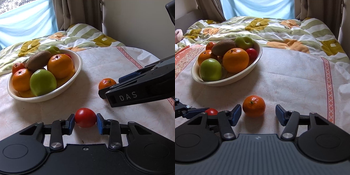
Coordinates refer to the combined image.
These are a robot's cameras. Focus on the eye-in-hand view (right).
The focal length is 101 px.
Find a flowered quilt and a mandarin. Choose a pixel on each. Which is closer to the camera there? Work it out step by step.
Flowered quilt: pixel (269, 31), depth: about 71.3 cm
Mandarin: pixel (254, 105), depth: about 14.6 cm
Compare the depths: 14.6 < 71.3
Answer: mandarin
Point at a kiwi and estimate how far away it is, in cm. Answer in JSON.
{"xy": [223, 47], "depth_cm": 21.9}
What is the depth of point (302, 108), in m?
0.161
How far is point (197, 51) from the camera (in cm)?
36.9
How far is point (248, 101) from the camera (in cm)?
15.1
